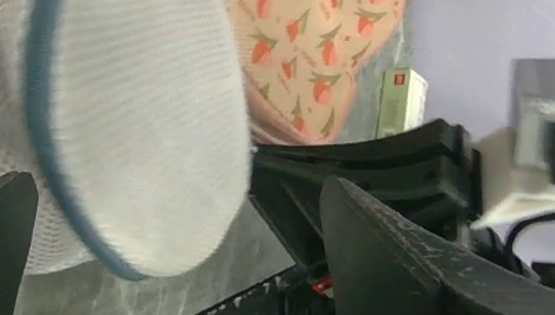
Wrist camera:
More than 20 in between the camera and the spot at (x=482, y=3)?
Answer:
yes
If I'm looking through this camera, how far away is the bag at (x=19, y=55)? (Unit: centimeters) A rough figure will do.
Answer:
18 cm
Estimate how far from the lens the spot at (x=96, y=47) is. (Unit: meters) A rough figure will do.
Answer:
0.20 m
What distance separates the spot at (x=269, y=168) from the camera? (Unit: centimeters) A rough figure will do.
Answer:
32 cm
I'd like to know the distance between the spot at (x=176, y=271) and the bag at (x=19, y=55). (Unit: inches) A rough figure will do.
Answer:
4 in
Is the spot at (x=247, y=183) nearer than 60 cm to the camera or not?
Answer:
yes
